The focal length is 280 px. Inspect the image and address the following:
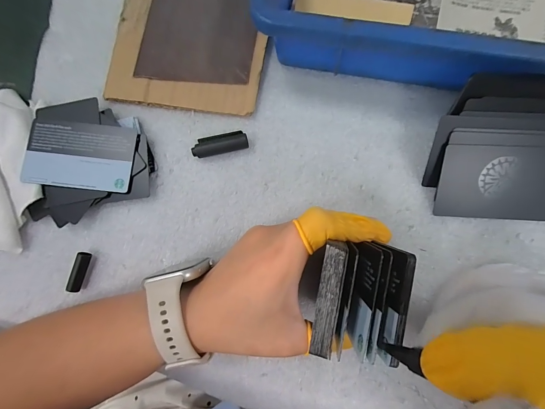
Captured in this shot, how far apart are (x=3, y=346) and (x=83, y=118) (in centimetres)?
16.7

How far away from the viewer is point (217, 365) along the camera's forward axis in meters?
0.208

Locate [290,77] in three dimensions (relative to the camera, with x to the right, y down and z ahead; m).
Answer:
(0.015, -0.107, 0.234)

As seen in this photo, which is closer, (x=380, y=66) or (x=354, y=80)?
(x=380, y=66)

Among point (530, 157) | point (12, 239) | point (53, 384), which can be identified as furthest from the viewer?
point (12, 239)

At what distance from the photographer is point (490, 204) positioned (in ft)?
0.679

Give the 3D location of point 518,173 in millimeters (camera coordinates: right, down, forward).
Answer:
(179, -22, 202)

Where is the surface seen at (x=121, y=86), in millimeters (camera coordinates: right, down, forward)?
(-126, -98, 231)

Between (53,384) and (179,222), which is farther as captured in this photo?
(179,222)

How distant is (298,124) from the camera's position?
0.746ft

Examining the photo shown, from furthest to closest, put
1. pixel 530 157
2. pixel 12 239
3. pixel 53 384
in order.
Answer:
pixel 12 239 → pixel 530 157 → pixel 53 384

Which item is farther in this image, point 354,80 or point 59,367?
point 354,80

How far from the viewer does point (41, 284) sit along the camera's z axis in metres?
0.222

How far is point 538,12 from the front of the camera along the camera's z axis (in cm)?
22.2

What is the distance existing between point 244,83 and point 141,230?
0.146 metres

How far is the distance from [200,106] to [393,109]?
0.525ft

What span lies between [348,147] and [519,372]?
0.574ft

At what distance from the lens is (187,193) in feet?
0.745

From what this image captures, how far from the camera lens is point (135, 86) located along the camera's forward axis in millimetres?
230

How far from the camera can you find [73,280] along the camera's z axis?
0.703 feet

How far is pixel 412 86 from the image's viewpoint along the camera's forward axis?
22.8 centimetres

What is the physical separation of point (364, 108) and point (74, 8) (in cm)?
27.0

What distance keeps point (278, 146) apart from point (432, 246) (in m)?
0.142
